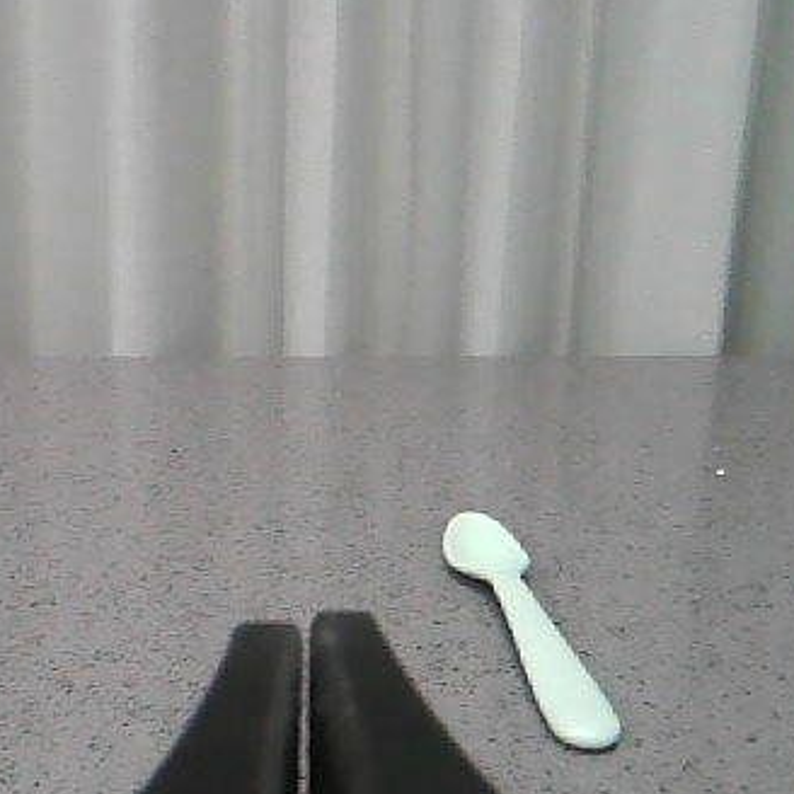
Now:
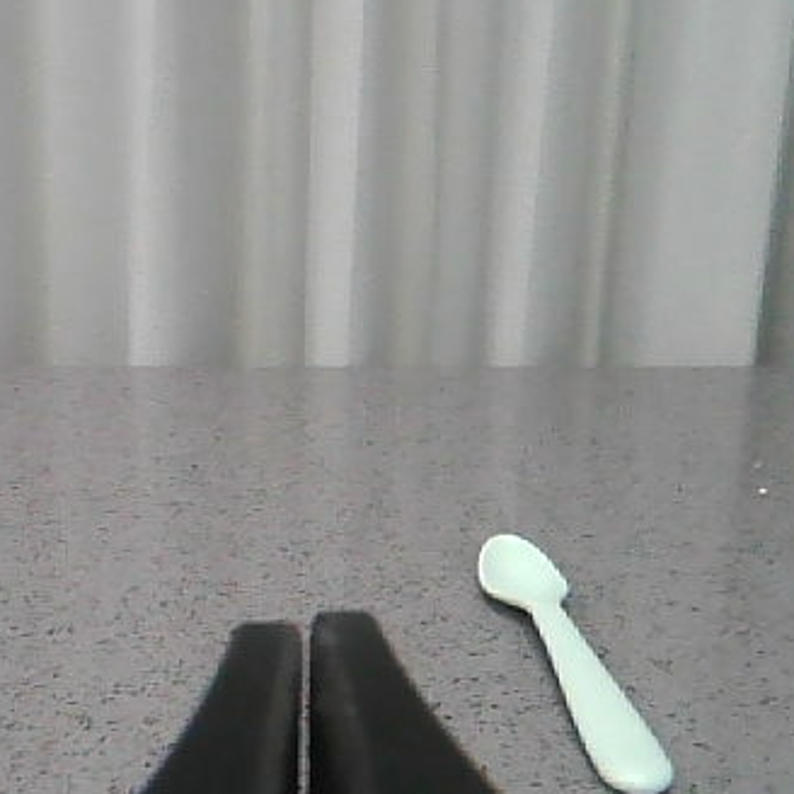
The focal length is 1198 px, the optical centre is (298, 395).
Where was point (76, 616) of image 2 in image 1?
[58, 590]
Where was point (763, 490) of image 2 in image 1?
[722, 471]
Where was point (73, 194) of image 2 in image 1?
[57, 189]
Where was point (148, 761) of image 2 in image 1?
[126, 721]
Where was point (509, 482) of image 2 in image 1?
[478, 465]
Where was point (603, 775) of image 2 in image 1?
[555, 731]
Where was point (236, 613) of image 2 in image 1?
[212, 588]
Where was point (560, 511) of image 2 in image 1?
[526, 492]
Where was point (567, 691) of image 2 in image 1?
[524, 655]
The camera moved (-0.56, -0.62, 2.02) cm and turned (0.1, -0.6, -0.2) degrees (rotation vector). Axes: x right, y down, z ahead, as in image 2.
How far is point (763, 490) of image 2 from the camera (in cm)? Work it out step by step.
Same point in image 1: (722, 471)
Lens distortion: small
Corrected for the turn = (722, 471) rotated by (-0.1, 0.6, 0.2) degrees = (736, 475)
Parallax in x = 736 - 763 = -27 px
Pixels from centre = 736 - 298 = 438 px
Depth = (focal length * move right - pixels from centre * move ahead) / parallax = (1198 * (-0.56) - 438 * 2.02) / (-27) = (-670.88 - 884.76) / (-27) = -1555.64 / (-27) = 57.6 cm
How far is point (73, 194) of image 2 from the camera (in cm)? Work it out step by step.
Same point in image 1: (57, 189)
Lens distortion: small
Corrected for the turn = (57, 189) rotated by (-0.1, 0.6, 0.2) degrees = (71, 191)
Parallax in y = 191 - 194 = -3 px, too small to triangulate
Depth: about 80.2 cm
